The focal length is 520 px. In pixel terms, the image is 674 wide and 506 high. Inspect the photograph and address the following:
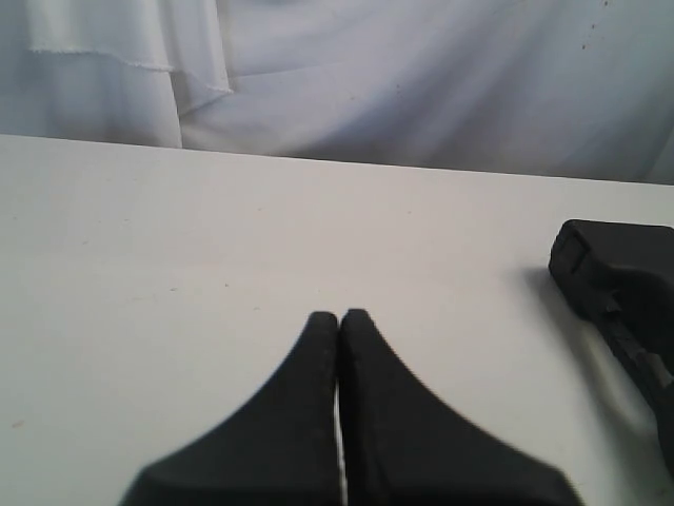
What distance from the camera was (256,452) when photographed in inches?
2.40

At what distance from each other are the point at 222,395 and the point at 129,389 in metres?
0.06

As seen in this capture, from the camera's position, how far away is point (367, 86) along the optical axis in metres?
0.86

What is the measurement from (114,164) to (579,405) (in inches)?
22.06

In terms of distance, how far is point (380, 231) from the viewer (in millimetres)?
548

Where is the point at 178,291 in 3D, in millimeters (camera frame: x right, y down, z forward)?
(-132, 52, 439)

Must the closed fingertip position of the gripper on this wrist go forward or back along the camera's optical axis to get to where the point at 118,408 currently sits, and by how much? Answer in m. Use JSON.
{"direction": "forward", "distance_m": 0.213}

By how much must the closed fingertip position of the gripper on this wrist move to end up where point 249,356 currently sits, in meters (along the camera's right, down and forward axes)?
(-0.064, 0.061, 0.259)

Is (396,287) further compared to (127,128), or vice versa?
(127,128)

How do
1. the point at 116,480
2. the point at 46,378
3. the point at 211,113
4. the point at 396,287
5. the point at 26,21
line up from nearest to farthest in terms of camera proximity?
the point at 116,480
the point at 46,378
the point at 396,287
the point at 26,21
the point at 211,113

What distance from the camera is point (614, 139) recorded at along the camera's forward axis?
893 mm

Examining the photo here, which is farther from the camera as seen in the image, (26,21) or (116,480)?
(26,21)

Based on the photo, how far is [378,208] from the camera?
1.943 feet

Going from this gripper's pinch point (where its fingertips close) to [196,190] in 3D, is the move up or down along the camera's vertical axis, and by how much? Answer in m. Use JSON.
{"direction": "up", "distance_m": 0.077}

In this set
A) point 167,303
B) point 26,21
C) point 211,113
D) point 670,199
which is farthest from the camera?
point 211,113

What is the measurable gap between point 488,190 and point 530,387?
0.33 m

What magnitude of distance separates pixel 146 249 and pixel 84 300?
8.3 cm

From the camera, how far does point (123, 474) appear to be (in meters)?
0.29

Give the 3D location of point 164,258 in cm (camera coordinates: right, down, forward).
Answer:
(-15.6, 2.7, 47.8)

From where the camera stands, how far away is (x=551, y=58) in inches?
32.87

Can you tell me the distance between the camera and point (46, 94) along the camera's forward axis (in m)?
0.85

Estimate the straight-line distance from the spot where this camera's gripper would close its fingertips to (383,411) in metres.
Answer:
0.05

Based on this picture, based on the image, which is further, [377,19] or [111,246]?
[377,19]

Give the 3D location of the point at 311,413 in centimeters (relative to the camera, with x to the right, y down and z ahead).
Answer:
(-0.3, 2.6, 7.3)

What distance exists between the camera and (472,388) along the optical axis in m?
0.37

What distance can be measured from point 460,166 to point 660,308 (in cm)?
57.4

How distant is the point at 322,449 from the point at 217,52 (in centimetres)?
84.7
